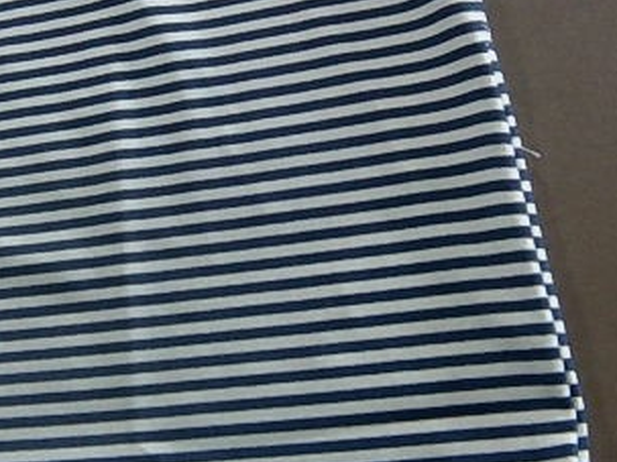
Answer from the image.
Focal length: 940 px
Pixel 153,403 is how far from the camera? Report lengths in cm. ~26.7 cm
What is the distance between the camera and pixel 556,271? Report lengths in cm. ~25.3 cm
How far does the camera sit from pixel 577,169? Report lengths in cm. ~25.7 cm
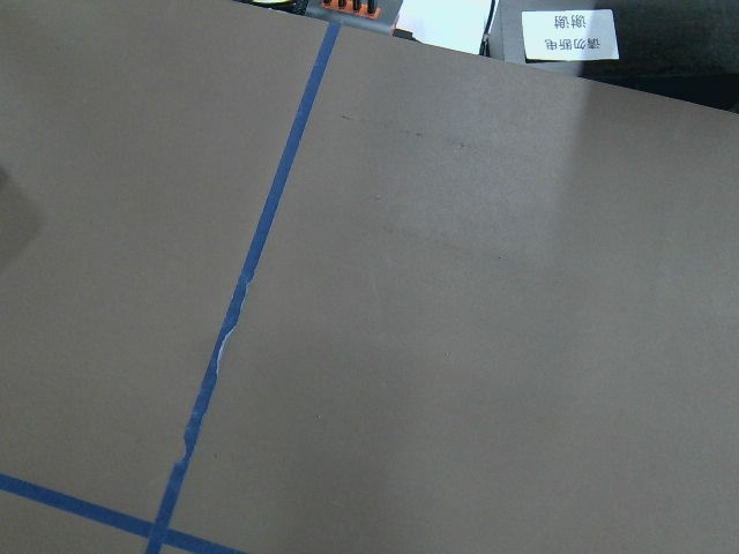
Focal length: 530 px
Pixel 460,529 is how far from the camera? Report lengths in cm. ~35.1 cm
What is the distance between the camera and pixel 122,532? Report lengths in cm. ~35.5 cm
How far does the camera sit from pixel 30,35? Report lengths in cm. ~44.4 cm
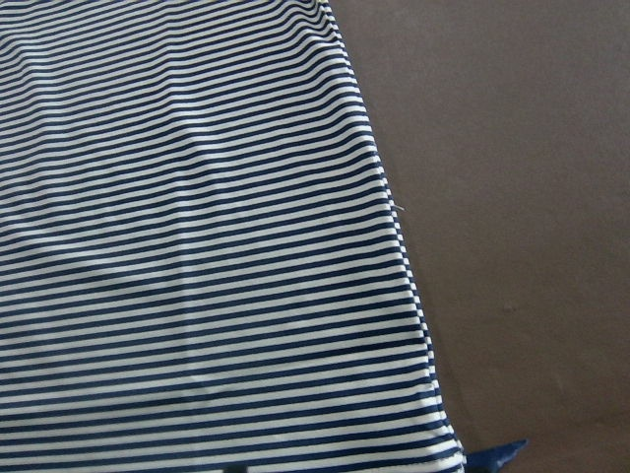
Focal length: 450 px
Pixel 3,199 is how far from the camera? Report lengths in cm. ~28.5 cm
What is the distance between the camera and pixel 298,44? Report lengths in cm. ~27.1 cm
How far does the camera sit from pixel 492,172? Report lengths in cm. ~22.8 cm
